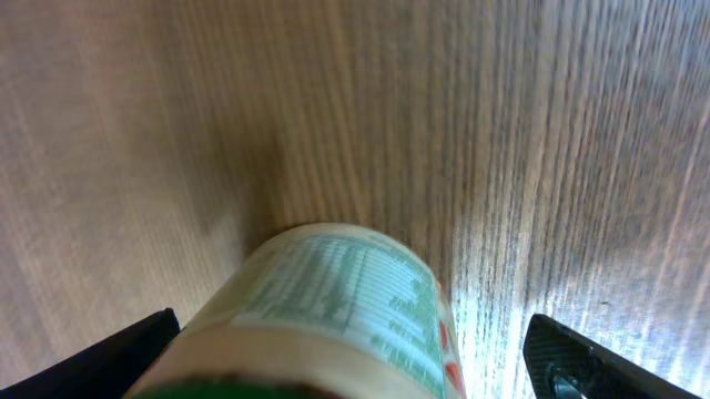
The point at [571, 317] — depth in inches?
Answer:
It's 4.1 inches away.
What's the z-distance of the point at [671, 41] from the camera in inches?
Answer:
Close to 3.2 inches.
Camera-to-point at [501, 145] range in inches?
Answer:
About 3.7 inches from the camera.
Tell me how far it is between the point at [501, 145] and the point at [671, 41]. (in inches)
Answer:
Straight line: 1.6 inches.
